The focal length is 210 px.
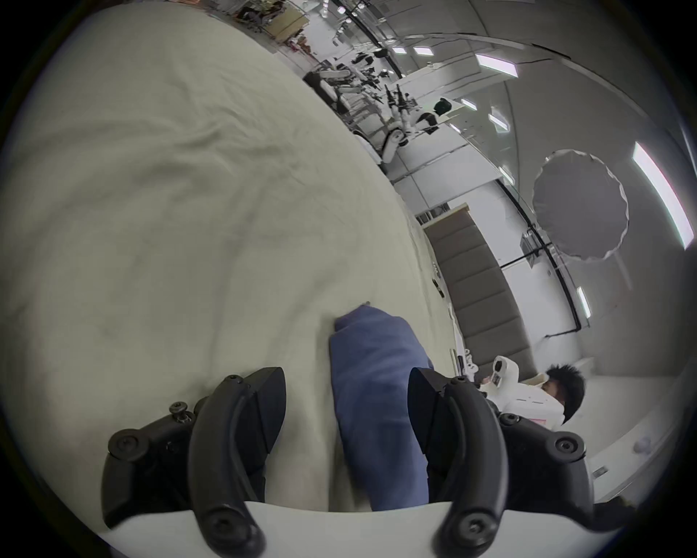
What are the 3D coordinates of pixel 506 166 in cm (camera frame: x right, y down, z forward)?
(670.8, -485.4, 622.3)

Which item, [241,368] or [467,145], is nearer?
[241,368]

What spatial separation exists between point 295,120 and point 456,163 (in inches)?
133.63

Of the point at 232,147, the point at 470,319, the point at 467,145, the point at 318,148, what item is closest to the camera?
the point at 232,147

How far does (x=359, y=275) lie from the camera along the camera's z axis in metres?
0.24

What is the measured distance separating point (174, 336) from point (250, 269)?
2.46 inches

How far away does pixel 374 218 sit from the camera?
0.41 metres

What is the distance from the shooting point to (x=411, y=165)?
10.733ft

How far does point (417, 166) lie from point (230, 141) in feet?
12.53

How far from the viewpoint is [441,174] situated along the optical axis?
2793mm

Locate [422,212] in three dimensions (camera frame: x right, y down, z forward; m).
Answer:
(1.085, -0.989, 2.811)

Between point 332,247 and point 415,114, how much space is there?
108.66 inches

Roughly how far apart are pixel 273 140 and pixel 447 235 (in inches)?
50.51

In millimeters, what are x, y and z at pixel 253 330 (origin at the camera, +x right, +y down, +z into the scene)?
(-52, 28, 104)

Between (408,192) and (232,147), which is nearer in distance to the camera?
(232,147)

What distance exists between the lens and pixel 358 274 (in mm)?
242

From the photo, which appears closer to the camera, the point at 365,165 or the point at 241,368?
the point at 241,368

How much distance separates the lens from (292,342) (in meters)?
0.12

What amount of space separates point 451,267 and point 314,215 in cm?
114.0

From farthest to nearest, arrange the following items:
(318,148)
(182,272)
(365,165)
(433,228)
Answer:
(433,228), (365,165), (318,148), (182,272)

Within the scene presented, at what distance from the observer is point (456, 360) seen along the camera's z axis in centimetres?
68.4

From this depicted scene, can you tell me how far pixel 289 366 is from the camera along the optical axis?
11.3cm

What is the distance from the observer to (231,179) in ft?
0.42
